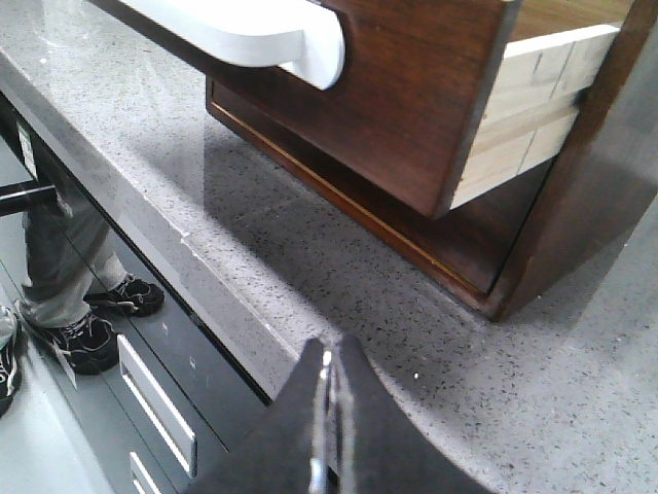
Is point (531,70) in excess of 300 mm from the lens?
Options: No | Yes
No
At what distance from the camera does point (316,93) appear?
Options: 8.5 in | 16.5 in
8.5 in
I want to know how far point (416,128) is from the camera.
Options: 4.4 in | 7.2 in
7.2 in
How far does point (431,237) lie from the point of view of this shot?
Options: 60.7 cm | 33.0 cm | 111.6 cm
33.0 cm
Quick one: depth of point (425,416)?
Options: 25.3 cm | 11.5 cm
25.3 cm
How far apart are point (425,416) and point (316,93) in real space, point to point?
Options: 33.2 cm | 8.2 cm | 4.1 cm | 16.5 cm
16.5 cm
